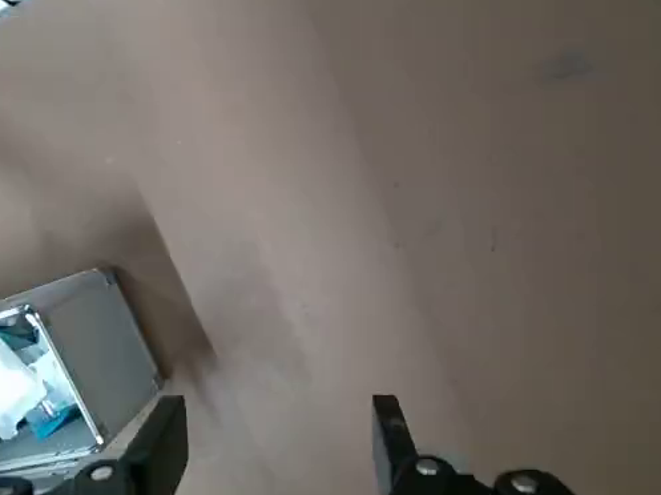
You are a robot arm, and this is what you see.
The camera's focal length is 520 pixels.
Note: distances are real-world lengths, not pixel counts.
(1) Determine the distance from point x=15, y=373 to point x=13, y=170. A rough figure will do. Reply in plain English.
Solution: approx 22 centimetres
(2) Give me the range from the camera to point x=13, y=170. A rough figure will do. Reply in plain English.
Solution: 56 centimetres.
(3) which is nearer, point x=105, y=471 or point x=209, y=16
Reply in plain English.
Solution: Point x=105, y=471 is closest.
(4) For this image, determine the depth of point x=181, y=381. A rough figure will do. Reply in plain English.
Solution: The camera is 59 centimetres from point x=181, y=381.
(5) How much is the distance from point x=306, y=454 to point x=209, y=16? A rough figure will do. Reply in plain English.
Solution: I get 46 centimetres.
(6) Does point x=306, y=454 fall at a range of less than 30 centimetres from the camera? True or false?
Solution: false
